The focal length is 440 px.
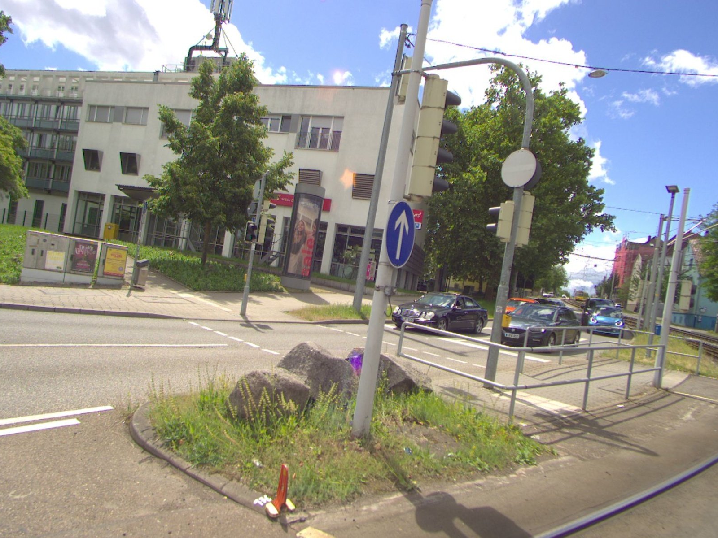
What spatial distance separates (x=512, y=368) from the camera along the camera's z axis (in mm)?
9543

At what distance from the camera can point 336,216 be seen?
28693 mm

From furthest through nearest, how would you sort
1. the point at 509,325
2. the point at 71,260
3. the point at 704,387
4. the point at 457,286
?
the point at 457,286 > the point at 71,260 > the point at 704,387 > the point at 509,325

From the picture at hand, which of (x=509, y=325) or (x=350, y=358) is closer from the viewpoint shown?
(x=509, y=325)

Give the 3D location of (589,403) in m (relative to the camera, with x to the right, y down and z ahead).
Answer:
(3.38, 1.91, 6.65)

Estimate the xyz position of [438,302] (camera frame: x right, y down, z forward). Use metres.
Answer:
(3.08, 1.26, 17.44)

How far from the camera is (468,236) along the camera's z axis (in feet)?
103

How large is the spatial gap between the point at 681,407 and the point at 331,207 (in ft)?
75.8

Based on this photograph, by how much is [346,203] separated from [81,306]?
19753mm

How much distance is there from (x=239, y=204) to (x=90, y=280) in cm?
782

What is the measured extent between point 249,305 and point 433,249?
33.1 meters

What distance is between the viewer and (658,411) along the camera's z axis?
721 cm

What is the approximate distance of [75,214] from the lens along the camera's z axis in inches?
1377

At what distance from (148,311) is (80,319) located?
75.5 inches

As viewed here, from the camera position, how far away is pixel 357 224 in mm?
28350

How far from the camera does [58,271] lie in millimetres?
13399

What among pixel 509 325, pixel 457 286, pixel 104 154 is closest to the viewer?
pixel 509 325

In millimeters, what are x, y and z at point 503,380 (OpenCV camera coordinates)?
(2615, 1950, 8139)

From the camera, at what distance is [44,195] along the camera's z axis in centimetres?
4498

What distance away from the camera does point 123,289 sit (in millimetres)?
13797

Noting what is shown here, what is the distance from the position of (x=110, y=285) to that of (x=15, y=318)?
5.85 metres

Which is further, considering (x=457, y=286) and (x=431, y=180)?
(x=457, y=286)

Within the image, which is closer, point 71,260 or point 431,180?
point 431,180
